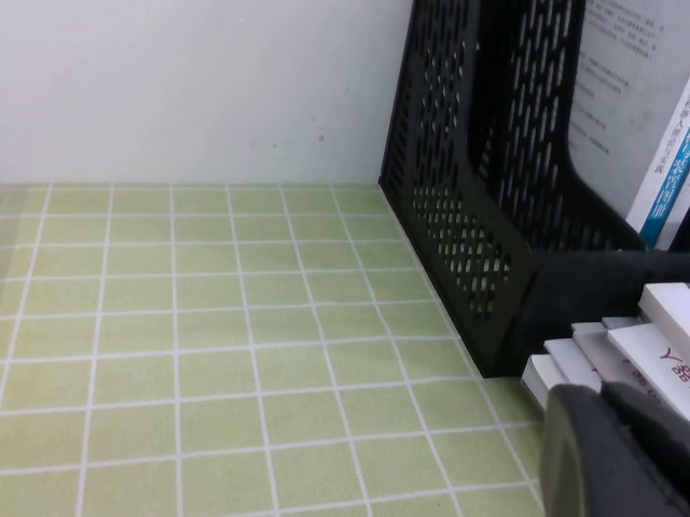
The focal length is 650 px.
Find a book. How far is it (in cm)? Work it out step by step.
Location: (542, 374)
Endpoints: (528, 390), (558, 368)
Size in the image = sqrt((558 - 528)^2 + (390 - 368)^2) = 37 px
True size: about 2.2 cm
Depth = focal length * true size / size in the image = 650 * 2.2 / 37 = 38.6 cm
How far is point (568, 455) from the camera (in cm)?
9.9
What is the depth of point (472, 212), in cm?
45.6
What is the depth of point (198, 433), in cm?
37.1
